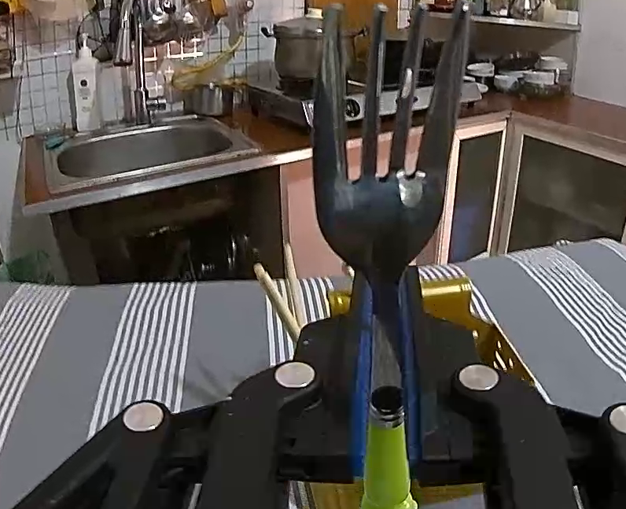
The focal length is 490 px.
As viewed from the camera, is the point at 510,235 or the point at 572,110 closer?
the point at 572,110

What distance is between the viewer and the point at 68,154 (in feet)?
3.703

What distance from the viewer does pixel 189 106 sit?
1.441 meters

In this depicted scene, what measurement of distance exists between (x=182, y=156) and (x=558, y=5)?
5.373 feet

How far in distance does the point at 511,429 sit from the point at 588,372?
1.542 ft

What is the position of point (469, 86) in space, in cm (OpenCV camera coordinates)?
(52.5, -56.1, 150.1)

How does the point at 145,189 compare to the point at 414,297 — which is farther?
the point at 145,189

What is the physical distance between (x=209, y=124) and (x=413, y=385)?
4.466 ft

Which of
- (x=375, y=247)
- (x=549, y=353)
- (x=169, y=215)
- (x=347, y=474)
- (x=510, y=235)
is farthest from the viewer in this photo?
(x=510, y=235)

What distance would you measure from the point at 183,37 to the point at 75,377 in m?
1.184

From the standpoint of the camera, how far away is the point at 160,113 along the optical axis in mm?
1390

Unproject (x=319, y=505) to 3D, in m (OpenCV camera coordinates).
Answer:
(-0.001, 0.189, 0.330)

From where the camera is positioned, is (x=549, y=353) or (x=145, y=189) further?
(x=145, y=189)

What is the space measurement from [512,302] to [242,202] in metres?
0.840

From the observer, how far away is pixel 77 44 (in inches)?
48.19

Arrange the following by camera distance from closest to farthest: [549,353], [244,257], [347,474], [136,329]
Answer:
1. [347,474]
2. [549,353]
3. [136,329]
4. [244,257]

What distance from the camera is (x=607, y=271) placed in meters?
0.607

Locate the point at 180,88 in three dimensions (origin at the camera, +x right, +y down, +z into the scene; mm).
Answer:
(-426, -499, 1417)

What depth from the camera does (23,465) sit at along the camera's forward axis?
35.0cm

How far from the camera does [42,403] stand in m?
0.419

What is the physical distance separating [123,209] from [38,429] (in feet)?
2.358

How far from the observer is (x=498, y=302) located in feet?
1.880

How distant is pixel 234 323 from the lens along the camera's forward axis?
55.5cm
